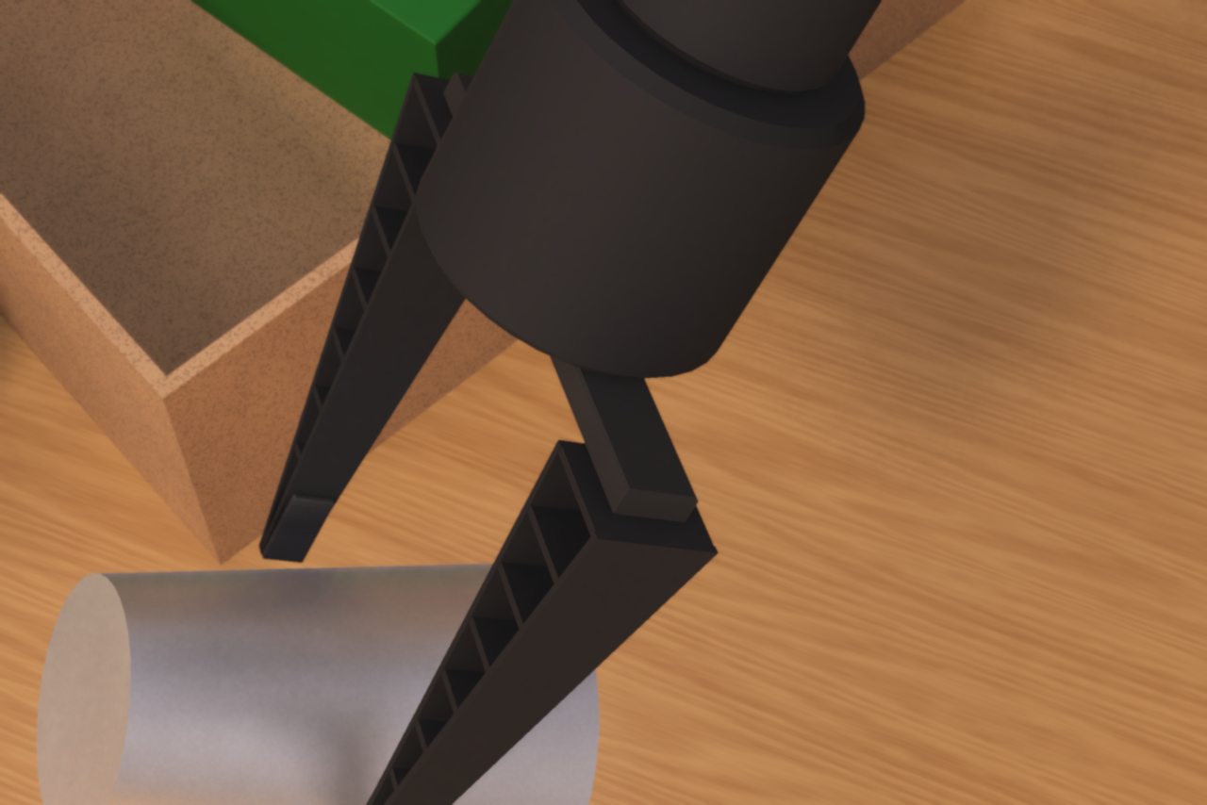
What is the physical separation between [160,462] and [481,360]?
12.3cm

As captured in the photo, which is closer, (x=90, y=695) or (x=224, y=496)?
(x=90, y=695)

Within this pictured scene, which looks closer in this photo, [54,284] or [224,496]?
[54,284]

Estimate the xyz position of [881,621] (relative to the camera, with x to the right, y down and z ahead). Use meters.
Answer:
(0.091, 0.072, 0.802)

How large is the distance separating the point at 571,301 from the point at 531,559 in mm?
50

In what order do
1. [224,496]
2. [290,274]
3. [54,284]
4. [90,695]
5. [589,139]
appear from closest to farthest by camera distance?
[589,139], [90,695], [54,284], [224,496], [290,274]

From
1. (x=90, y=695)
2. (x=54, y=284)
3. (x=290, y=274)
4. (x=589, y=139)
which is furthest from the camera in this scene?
(x=290, y=274)

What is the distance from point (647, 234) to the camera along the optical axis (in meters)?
0.395

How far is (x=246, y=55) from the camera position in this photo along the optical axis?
0.903m

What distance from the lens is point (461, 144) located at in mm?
411

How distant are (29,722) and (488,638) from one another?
397 millimetres

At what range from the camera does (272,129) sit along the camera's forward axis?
0.888 meters

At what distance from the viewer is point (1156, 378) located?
84.4cm

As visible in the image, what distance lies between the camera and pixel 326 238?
0.866 m

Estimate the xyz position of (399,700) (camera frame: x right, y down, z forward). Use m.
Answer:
(-0.040, 0.059, 0.483)

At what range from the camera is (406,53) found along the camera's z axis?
0.822 metres

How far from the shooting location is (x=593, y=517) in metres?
0.396

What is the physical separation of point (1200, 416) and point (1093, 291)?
2.33 inches

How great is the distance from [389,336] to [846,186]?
1.362 ft

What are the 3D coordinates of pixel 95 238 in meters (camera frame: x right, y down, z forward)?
(-0.181, -0.058, 0.866)

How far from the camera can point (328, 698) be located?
47.7 centimetres

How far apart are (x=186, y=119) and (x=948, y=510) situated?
12.24 inches

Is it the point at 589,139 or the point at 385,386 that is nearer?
the point at 589,139
